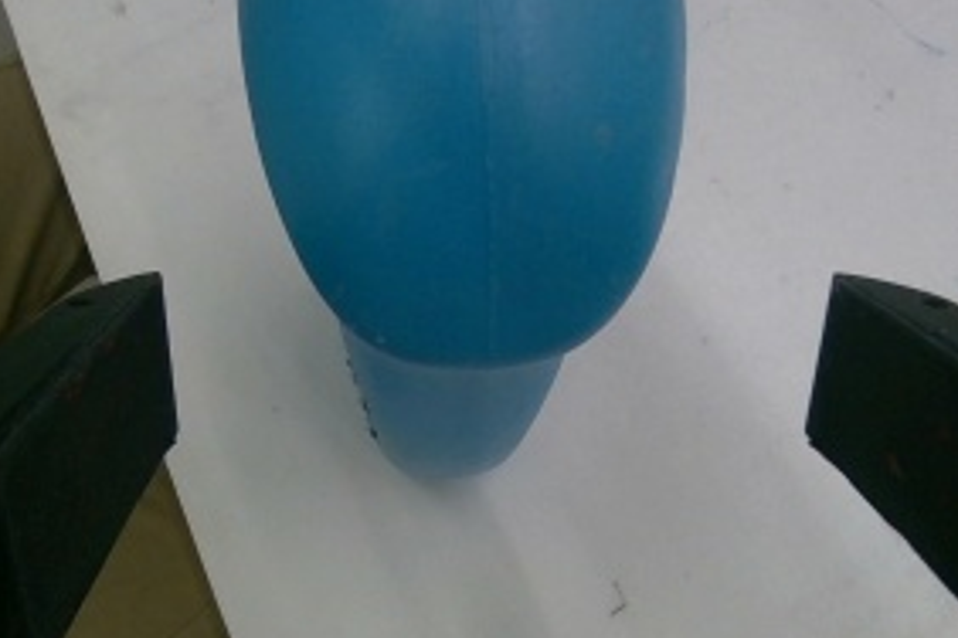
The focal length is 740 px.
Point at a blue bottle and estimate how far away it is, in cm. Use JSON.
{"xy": [467, 147], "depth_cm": 7.3}
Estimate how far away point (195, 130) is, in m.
0.267
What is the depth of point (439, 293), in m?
0.080
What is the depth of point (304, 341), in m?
0.237
